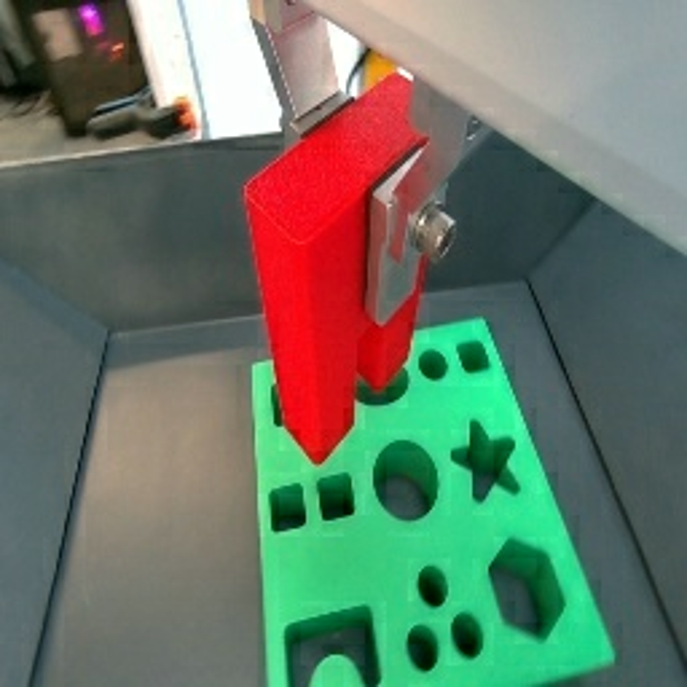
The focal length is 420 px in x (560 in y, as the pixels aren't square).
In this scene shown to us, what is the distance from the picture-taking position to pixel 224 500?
0.379 metres

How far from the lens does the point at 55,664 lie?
320mm

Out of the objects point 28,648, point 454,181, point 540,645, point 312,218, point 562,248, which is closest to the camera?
point 312,218

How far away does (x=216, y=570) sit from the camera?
351 millimetres

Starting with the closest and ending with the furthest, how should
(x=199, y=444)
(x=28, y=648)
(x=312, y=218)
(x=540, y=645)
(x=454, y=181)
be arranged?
(x=312, y=218)
(x=540, y=645)
(x=28, y=648)
(x=199, y=444)
(x=454, y=181)

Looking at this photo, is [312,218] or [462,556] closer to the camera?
[312,218]

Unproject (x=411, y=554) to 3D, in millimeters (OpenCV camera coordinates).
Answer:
(56, 117, 308)

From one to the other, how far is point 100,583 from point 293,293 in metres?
0.332

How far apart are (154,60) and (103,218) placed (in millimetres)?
126

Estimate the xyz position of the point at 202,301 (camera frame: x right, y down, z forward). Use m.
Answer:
(-0.148, -0.035, 0.465)

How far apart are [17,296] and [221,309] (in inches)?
7.75

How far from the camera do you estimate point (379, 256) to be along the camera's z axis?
124 millimetres

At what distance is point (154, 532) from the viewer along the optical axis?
1.200ft

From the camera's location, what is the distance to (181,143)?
386mm

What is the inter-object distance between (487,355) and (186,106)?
0.343 metres

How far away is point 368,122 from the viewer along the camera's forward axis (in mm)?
126

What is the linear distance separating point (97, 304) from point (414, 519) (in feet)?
1.210

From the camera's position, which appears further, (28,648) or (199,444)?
(199,444)

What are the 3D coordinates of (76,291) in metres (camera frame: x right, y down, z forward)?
(-0.275, -0.042, 0.441)

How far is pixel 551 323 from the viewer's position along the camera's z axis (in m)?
0.460

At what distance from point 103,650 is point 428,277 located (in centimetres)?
40.6

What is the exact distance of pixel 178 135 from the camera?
0.419m

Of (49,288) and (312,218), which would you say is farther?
(49,288)
